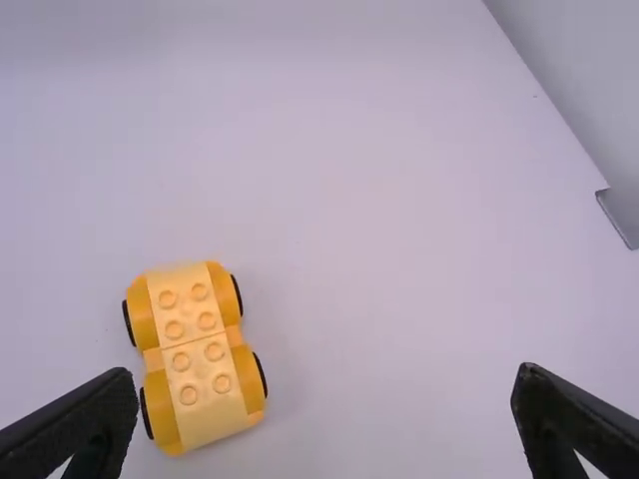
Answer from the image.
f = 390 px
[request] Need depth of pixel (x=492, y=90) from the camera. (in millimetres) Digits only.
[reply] 410
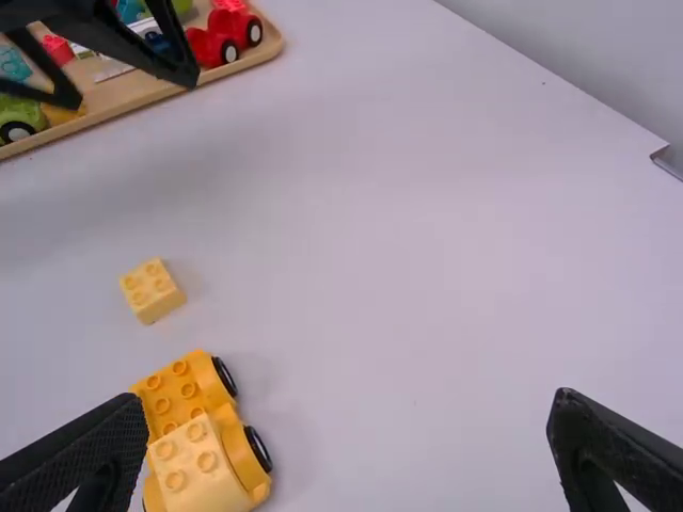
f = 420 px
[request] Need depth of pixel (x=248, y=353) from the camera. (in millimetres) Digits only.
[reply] 272
